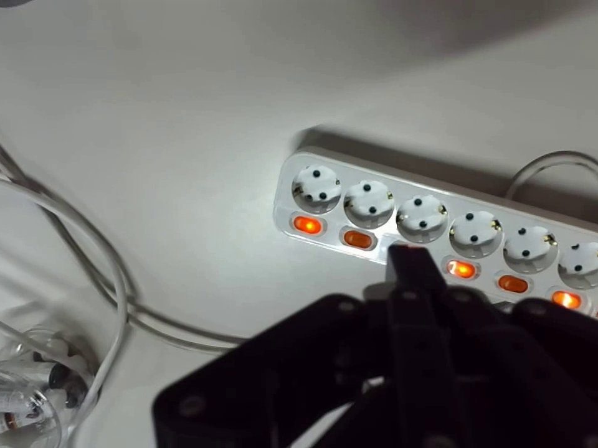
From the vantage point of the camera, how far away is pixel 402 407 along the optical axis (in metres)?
0.076

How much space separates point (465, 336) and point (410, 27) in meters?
0.292

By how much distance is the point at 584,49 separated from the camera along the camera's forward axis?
32.3 centimetres

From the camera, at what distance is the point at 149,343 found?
471 mm

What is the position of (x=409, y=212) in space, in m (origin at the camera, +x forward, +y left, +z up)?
(0.358, -0.088, 0.009)

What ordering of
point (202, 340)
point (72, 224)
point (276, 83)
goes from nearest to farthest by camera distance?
point (276, 83) → point (72, 224) → point (202, 340)

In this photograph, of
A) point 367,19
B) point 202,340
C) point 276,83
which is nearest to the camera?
point 367,19

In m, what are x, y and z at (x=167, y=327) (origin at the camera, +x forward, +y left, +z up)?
(0.463, 0.130, -0.103)

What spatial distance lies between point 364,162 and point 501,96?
0.116 metres

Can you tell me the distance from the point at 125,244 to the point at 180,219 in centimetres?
6.2

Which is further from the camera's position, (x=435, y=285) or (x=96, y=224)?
(x=96, y=224)

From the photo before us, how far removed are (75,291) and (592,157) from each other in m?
0.482

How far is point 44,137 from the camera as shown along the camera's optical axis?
16.37 inches

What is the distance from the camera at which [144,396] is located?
496mm

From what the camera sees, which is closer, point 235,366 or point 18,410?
point 235,366

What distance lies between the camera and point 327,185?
36.3cm

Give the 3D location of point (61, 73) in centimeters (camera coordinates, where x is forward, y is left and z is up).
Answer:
(39.4, 19.6, 12.5)

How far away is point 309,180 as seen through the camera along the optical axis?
0.365 m

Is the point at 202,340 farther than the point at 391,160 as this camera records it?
Yes

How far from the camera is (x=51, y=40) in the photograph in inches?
15.18

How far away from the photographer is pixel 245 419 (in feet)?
0.290

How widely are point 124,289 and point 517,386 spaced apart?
41.5 centimetres

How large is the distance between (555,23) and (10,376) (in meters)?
0.537
